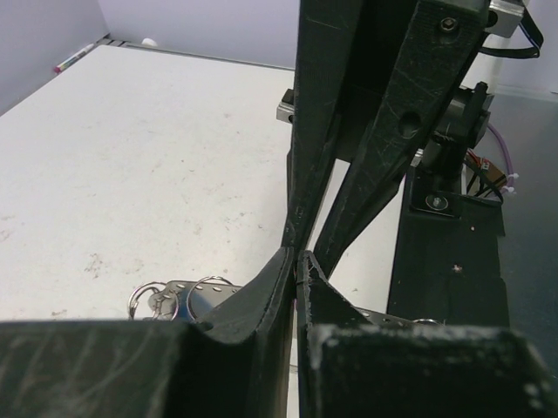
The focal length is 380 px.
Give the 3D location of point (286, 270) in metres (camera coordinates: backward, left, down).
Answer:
(-0.118, -0.002, 0.019)

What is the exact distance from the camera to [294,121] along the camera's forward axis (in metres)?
0.146

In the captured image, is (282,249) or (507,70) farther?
(507,70)

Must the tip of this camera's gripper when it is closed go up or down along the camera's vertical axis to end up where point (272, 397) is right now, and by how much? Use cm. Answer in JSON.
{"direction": "down", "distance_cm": 2.1}

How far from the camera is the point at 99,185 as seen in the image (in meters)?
0.567

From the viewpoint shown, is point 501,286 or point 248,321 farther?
point 501,286

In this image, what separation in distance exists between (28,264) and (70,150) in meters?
0.219

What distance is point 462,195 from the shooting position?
0.517 metres

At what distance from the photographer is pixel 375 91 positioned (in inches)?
6.05

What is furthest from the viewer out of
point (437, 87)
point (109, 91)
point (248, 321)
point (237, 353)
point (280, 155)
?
point (109, 91)

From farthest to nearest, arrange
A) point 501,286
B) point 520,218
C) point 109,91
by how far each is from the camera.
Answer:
point 109,91
point 520,218
point 501,286

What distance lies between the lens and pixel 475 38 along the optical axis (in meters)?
0.115

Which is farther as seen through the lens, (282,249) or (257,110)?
(257,110)

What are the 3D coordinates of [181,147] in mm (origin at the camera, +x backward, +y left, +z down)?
(-620, 155, -98)

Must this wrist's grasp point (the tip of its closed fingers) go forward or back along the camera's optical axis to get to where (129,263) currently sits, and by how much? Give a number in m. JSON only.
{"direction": "forward", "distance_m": 0.323}

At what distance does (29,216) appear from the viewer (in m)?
0.532

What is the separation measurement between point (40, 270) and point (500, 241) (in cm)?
57.3

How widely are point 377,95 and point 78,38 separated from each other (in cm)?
92.1

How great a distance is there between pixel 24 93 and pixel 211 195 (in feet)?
1.656

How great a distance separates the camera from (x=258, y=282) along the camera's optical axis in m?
0.105

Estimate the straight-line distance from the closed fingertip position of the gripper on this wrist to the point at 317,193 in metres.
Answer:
0.026

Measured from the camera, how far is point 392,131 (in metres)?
0.136

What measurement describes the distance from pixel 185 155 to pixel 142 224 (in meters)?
0.143

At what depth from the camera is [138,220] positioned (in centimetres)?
51.8

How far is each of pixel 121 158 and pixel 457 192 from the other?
0.509m

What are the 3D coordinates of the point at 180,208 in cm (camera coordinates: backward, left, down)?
(-53.0, 13.5, 0.0)

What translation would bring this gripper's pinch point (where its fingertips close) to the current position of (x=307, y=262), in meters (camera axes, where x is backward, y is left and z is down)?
(0.025, -0.002, -0.001)
